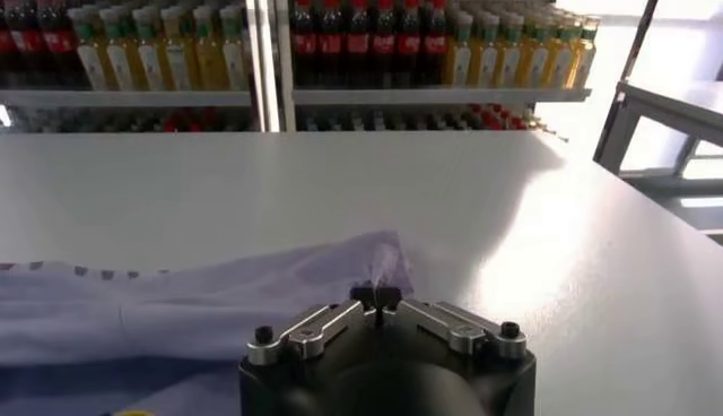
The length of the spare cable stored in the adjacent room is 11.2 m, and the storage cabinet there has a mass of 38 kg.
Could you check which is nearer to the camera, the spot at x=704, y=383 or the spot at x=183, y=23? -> The spot at x=704, y=383.
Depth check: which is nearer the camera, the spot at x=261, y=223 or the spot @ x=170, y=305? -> The spot @ x=170, y=305.
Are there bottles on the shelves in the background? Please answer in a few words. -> Yes, there are.
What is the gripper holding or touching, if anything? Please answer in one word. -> Fabric
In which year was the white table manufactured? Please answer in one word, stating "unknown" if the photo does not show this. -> Unknown
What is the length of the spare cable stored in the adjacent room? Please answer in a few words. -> 11.2 m
